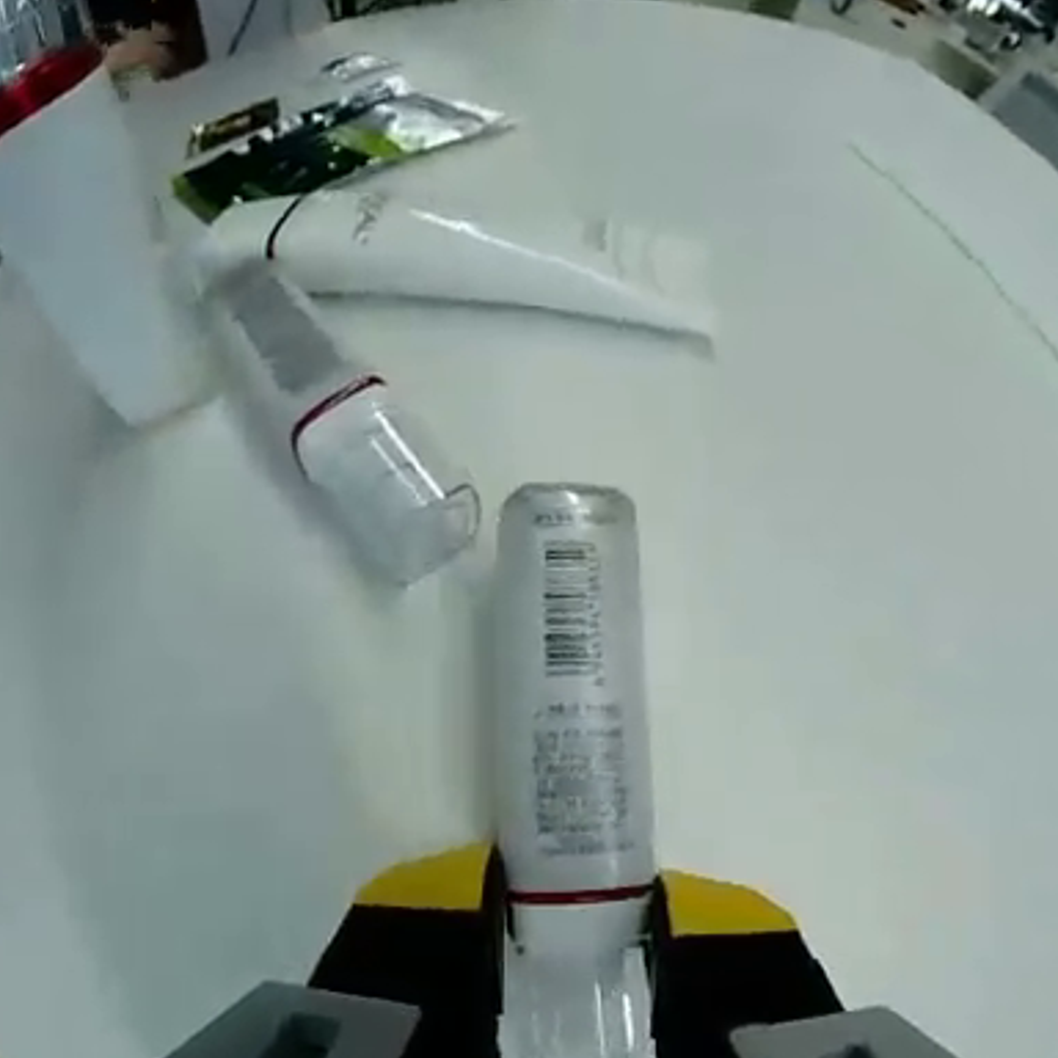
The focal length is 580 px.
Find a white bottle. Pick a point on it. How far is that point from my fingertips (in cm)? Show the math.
Where the fingertips would meet: pixel (632, 836), depth ≈ 12.8 cm
White bottle: pixel (577, 764), depth ≈ 10.3 cm
Forward = object depth − fingertip depth = 10.3 − 12.8 = -2.5 cm
Right of the fingertips ≈ -1.3 cm
Down from the fingertips ≈ -2.5 cm
Distance = √(forward² + right² + down²) = √((-2.5)² + (-1.3)² + (-2.5)²) = 3.8 cm
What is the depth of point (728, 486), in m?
0.164
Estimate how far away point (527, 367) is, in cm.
17.0
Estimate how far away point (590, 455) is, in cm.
16.2
